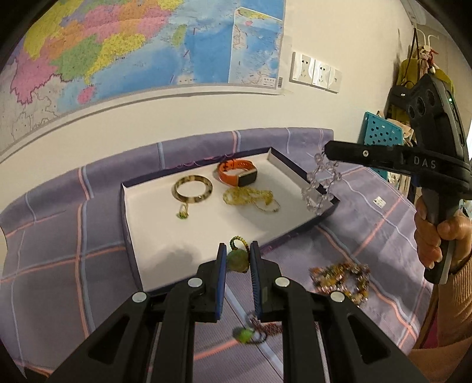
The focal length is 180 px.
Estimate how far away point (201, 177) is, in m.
0.301
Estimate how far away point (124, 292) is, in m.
0.154
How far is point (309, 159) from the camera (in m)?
0.413
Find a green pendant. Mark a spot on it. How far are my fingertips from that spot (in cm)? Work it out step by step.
Where the fingertips would meet: at (236, 250), depth ≈ 13.1 cm
Green pendant: at (236, 258), depth ≈ 12.5 cm
Forward = object depth − fingertip depth = 12.5 − 13.1 = -0.6 cm
Right of the fingertips ≈ 0.0 cm
Down from the fingertips ≈ 0.5 cm
Total distance = √(forward² + right² + down²) = √((-0.6)² + 0.0² + 0.5²) = 0.8 cm
